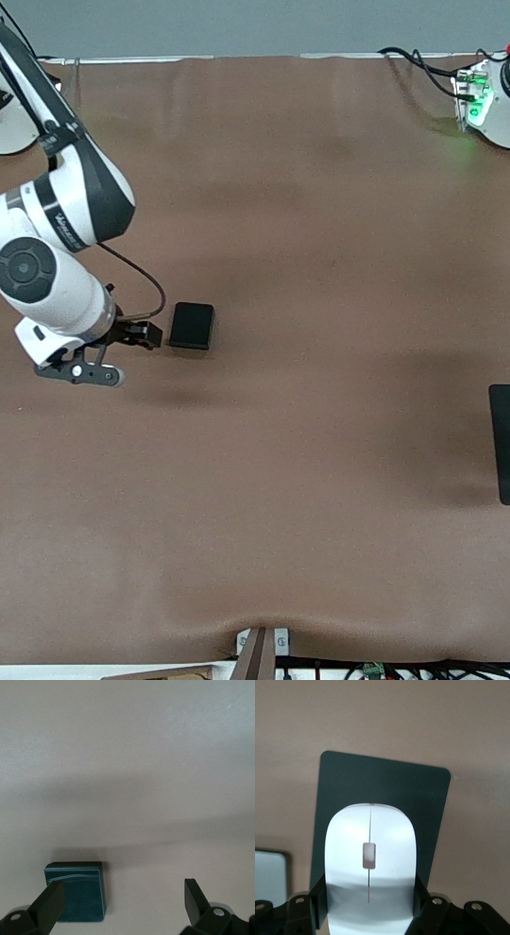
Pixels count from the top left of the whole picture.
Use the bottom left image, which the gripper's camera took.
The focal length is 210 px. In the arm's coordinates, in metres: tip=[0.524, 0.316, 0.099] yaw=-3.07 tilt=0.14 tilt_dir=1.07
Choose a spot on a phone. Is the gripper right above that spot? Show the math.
Phone: at (75, 891)
Where the gripper would land: (134, 838)
Error right in the picture ≈ -0.075 m
Error up in the picture ≈ -0.065 m
Picture right, in the arm's axes = (cos(yaw), sin(yaw)) = (cos(-3.07), sin(-3.07)) = (-0.997, -0.072)
Picture up, in the arm's axes = (-sin(yaw), cos(yaw)) = (0.072, -0.997)
Move = error right × picture right + error up × picture up = -0.075 × (-0.997, -0.072) + (-0.065) × (0.072, -0.997) = (0.070, 0.070) m
Goal = tip + move = (0.524, 0.316) + (0.070, 0.070) = (0.594, 0.386) m
Length of the move = √(0.070² + 0.070²) = 0.099 m
Lined up (within 0.02 m)? 0.099 ≥ 0.02, so no
